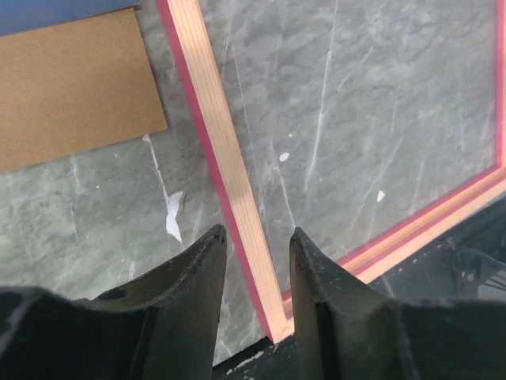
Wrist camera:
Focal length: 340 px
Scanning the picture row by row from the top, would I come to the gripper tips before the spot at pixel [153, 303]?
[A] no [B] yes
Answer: B
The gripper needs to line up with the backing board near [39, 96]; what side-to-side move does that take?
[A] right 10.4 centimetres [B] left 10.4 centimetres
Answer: B
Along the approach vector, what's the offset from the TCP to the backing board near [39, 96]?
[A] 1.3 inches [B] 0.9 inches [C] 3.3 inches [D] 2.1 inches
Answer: D
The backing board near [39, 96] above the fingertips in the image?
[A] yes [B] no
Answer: A
